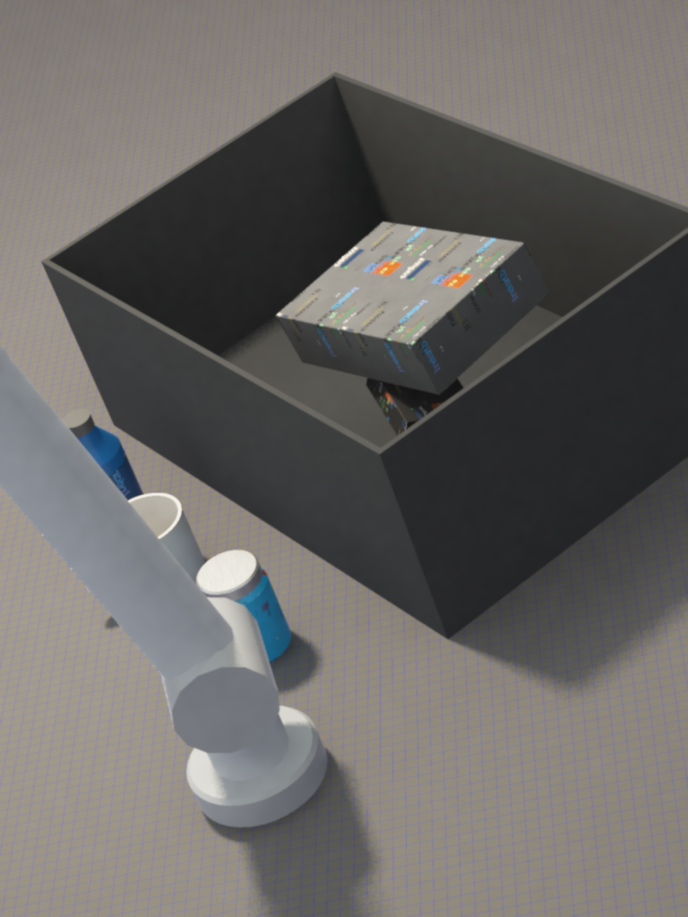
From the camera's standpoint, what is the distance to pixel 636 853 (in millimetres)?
2004

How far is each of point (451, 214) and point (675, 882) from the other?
3.125 ft

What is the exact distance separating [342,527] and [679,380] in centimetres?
34.4

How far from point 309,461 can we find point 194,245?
47.9 centimetres

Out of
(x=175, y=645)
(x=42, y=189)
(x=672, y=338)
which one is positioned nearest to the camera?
(x=175, y=645)

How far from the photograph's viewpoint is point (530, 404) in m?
2.239

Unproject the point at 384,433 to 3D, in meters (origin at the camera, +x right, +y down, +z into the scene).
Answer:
(0.042, -0.025, 2.557)

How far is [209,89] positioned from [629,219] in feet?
3.388

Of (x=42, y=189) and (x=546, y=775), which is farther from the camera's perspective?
(x=42, y=189)

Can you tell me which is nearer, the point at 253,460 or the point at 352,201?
the point at 253,460

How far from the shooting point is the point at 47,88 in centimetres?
344.5

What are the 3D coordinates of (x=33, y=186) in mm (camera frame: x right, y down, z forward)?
(-400, -351, 3226)

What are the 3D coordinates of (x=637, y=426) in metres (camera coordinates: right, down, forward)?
(0.273, -0.030, 2.329)

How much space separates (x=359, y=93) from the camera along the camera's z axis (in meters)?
2.706

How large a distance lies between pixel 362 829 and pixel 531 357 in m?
0.443

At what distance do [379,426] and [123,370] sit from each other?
0.272 m

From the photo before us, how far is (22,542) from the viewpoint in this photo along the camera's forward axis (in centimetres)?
260.3

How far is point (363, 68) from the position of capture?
10.532 ft

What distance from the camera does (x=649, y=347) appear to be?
2303 millimetres

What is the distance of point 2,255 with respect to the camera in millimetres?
3105

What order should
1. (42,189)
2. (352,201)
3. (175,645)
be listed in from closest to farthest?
(175,645), (352,201), (42,189)

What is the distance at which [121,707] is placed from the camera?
2.343 m
